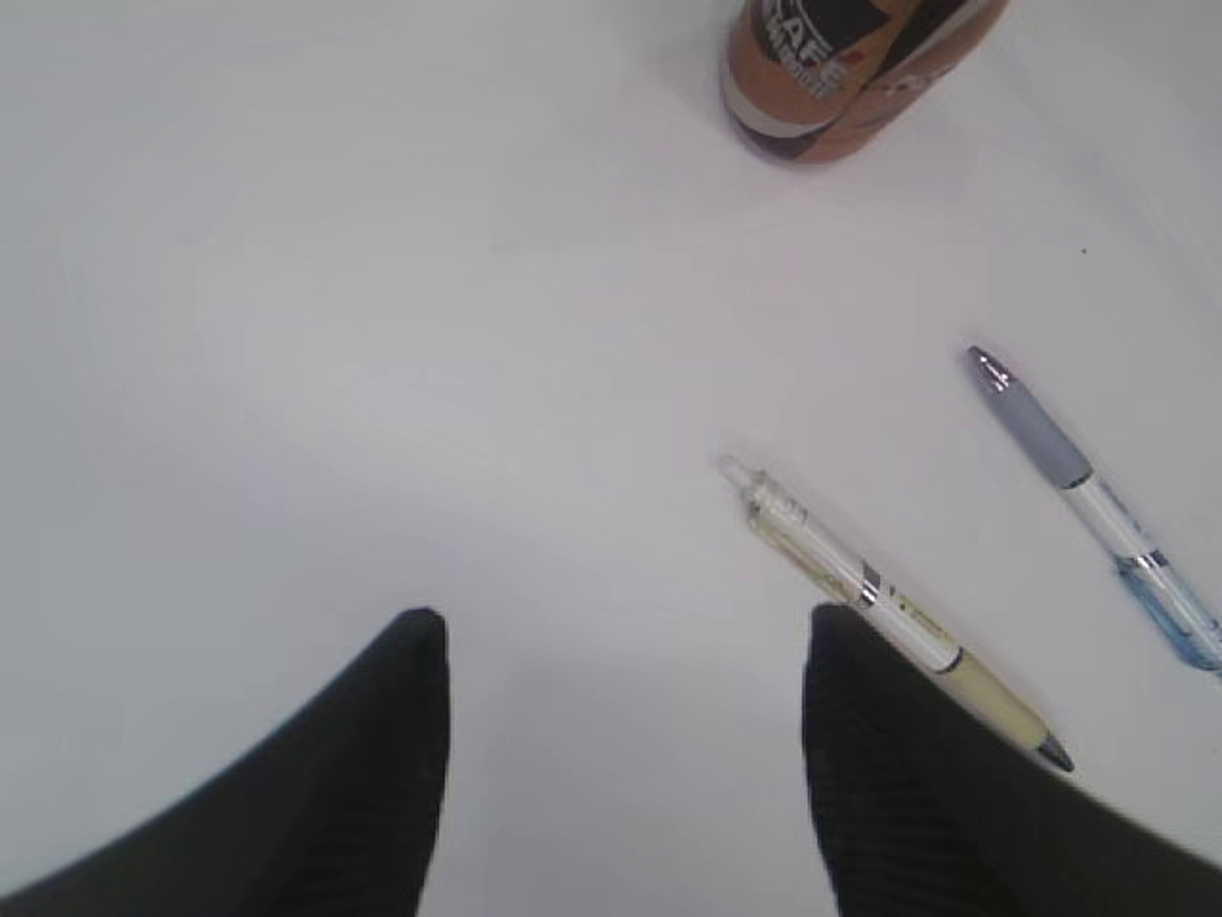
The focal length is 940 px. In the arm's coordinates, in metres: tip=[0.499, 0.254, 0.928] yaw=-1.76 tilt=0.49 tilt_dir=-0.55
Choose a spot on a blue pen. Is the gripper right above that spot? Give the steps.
Blue pen: at (1169, 600)
Going straight down, the gripper lands at: (520, 579)
Gap right in the image ≈ 0.211 m
Gap up in the image ≈ -0.006 m
Image right, in the arm's axes = (cos(yaw), sin(yaw)) = (cos(-1.76), sin(-1.76)) = (-0.188, -0.982)
Image up, in the arm's axes = (-sin(yaw), cos(yaw)) = (0.982, -0.188)
Move = gap right · image right + gap up · image up = 0.211 · (-0.188, -0.982) + (-0.006) · (0.982, -0.188) = (-0.046, -0.206) m
Goal = tip + move = (0.499, 0.254) + (-0.046, -0.206) = (0.453, 0.048) m
Length of the move = √((-0.046)² + (-0.206)²) = 0.211 m
Lined up (within 0.02 m)? 0.211 ≥ 0.02, so no
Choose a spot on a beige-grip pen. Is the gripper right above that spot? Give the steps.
Beige-grip pen: at (778, 516)
Going straight down, the gripper lands at: (520, 579)
Gap right in the image ≈ 0.077 m
Gap up in the image ≈ 0.019 m
Image right, in the arm's axes = (cos(yaw), sin(yaw)) = (cos(-1.76), sin(-1.76)) = (-0.188, -0.982)
Image up, in the arm's axes = (-sin(yaw), cos(yaw)) = (0.982, -0.188)
Move = gap right · image right + gap up · image up = 0.077 · (-0.188, -0.982) + 0.019 · (0.982, -0.188) = (0.004, -0.079) m
Goal = tip + move = (0.499, 0.254) + (0.004, -0.079) = (0.503, 0.175) m
Length of the move = √(0.004² + (-0.079)²) = 0.079 m
Lined up (within 0.02 m)? 0.079 ≥ 0.02, so no
